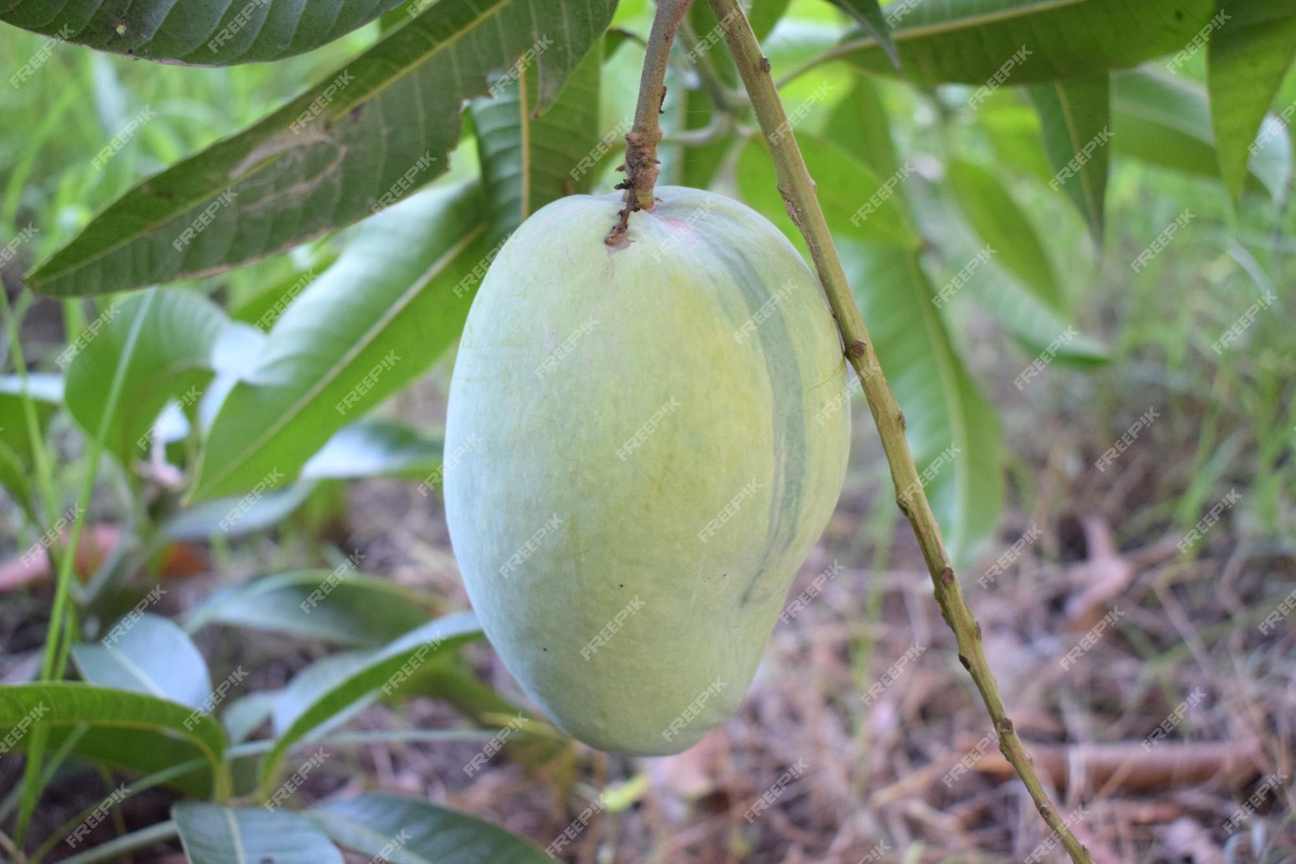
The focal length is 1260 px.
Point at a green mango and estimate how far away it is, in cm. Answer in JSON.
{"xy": [643, 459], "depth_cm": 23.3}
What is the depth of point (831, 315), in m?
0.253
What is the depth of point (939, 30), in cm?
32.5
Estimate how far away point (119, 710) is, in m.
0.311
